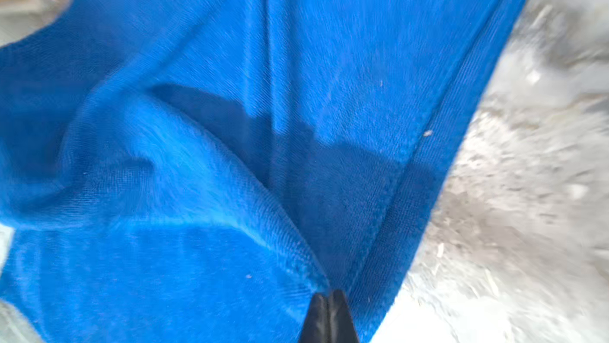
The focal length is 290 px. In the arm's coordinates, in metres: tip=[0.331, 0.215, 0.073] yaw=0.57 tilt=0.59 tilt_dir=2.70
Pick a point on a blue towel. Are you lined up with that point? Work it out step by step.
Blue towel: at (220, 132)
Spot straight below the gripper: (358, 253)
Gap right in the picture ≈ -0.070 m
Gap up in the picture ≈ 0.057 m
Picture right, in the arm's axes = (cos(yaw), sin(yaw)) = (cos(0.57), sin(0.57)) = (0.842, 0.540)
Picture up, in the arm's axes = (-sin(yaw), cos(yaw)) = (-0.540, 0.842)
Move = gap right × picture right + gap up × picture up = -0.070 × (0.842, 0.540) + 0.057 × (-0.540, 0.842) = (-0.090, 0.010) m
Target = tip + move = (0.331, 0.215) + (-0.090, 0.010) = (0.241, 0.225) m
Length of the move = √((-0.090)² + 0.010²) = 0.091 m
Lined up (within 0.02 m)? 0.091 ≥ 0.02, so no
